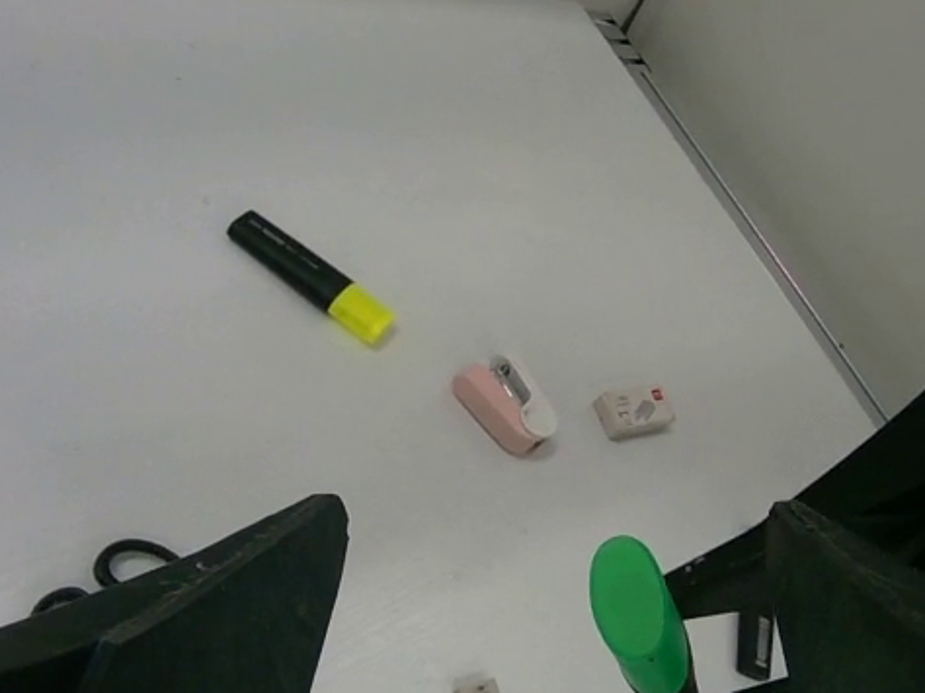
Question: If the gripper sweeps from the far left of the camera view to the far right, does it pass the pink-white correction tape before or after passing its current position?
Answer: before

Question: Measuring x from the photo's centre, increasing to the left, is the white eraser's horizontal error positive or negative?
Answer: negative

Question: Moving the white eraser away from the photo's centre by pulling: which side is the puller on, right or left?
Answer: right

